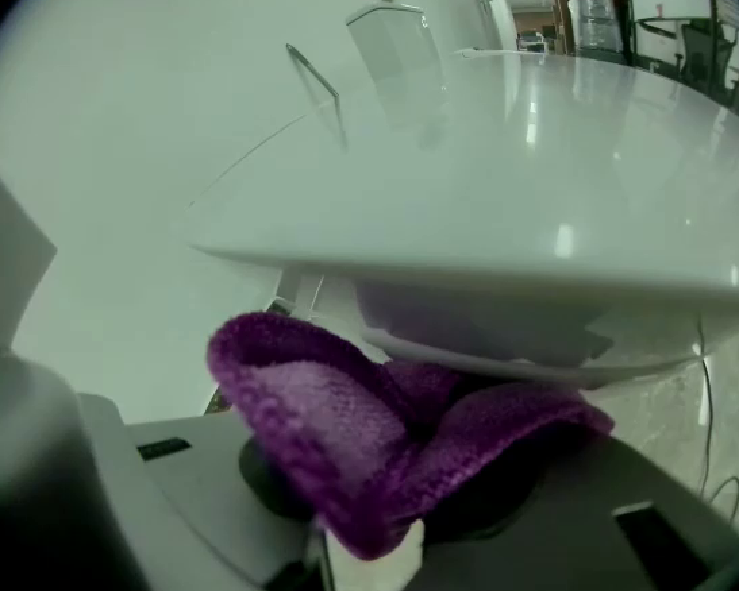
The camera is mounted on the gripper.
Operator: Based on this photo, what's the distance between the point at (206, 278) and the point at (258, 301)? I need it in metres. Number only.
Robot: 0.202
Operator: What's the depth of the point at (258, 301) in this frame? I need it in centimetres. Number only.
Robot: 70.7
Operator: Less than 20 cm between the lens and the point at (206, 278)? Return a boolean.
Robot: False
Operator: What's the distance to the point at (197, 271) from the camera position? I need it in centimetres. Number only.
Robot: 52.7
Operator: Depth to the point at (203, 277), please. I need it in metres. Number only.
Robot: 0.545
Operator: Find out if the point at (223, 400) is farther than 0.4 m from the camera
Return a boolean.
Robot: True
